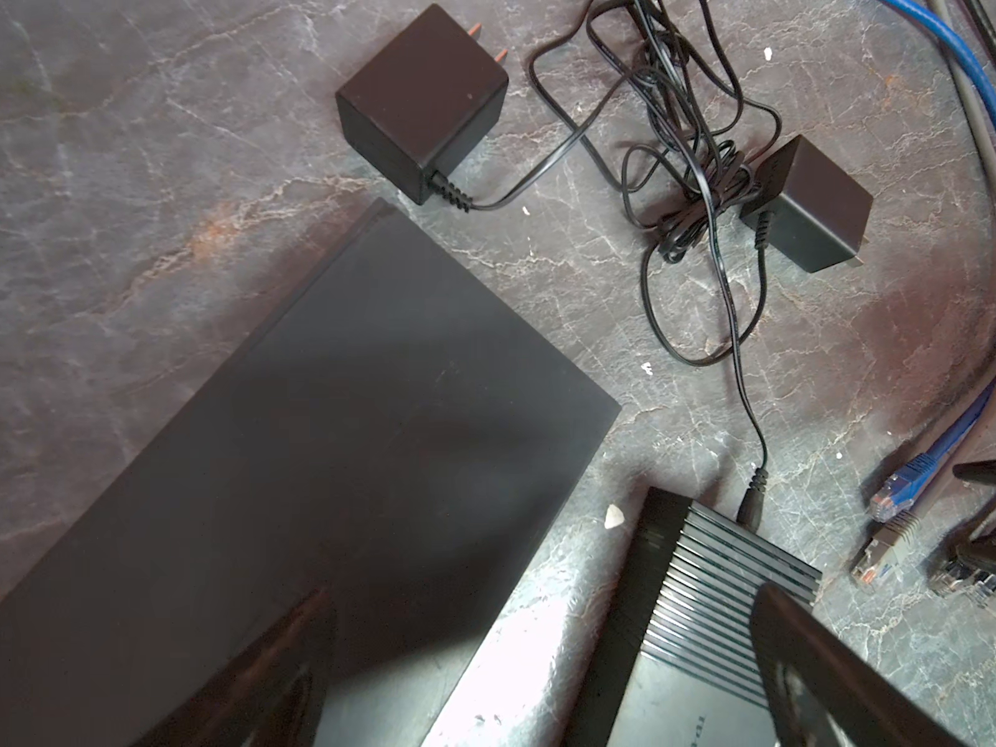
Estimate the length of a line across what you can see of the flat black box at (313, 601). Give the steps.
True size ≈ 10.3 cm
Opposite edges: (147, 445), (435, 716)
Size in the image = √((435 - 147)² + (716 - 445)²) = 395 px
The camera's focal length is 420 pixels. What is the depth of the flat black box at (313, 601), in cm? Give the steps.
Distance from the camera = focal length × true size / size in the image = 420 × 10.3 / 395 = 11.0 cm
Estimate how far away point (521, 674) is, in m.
0.152
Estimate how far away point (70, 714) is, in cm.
9.7
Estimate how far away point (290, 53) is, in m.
0.153
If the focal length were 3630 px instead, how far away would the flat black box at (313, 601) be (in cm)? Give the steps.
Distance from the camera = focal length × true size / size in the image = 3630 × 10.3 / 395 = 94.7 cm
